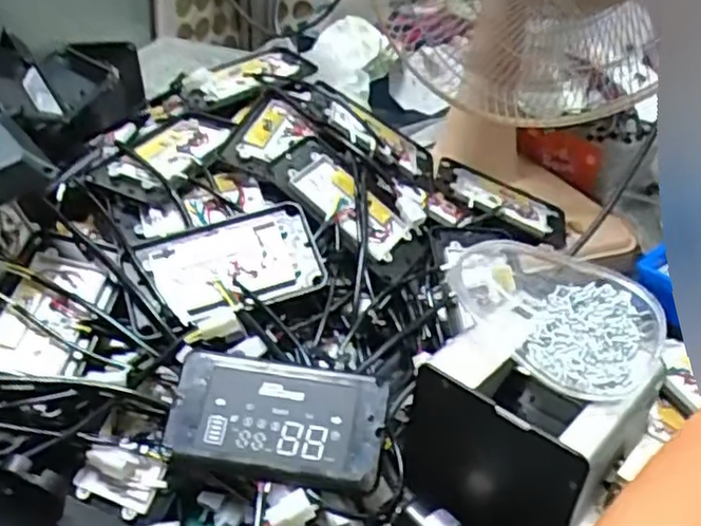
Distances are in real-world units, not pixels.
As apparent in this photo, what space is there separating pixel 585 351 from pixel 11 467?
372 millimetres

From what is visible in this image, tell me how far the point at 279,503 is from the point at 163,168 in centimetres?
33.6

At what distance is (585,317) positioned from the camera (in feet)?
1.73

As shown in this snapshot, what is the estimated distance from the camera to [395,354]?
636 millimetres

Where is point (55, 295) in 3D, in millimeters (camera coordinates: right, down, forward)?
(-240, 26, 596)

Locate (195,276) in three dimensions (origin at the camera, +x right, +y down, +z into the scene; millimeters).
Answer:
(-127, 11, 603)

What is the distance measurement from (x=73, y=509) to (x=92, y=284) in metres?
0.20

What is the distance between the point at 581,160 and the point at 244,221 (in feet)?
1.72

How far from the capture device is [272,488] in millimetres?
507

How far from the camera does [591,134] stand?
2.925 feet

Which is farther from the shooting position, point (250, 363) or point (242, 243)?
point (242, 243)

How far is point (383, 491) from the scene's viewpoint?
0.53m

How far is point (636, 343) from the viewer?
20.03 inches

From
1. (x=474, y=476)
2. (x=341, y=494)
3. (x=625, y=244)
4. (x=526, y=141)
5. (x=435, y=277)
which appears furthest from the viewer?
(x=526, y=141)

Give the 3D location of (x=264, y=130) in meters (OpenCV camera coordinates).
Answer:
(-0.087, -0.134, 0.738)

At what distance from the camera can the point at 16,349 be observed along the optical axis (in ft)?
1.87

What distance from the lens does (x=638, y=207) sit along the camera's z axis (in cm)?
100.5

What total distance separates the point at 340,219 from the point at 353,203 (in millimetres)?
33

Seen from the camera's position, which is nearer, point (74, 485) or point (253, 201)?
point (74, 485)

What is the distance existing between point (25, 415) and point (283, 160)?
1.025 feet

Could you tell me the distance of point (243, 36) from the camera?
131.2cm

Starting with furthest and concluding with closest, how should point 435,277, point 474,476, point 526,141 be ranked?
point 526,141
point 435,277
point 474,476

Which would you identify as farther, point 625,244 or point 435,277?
point 625,244
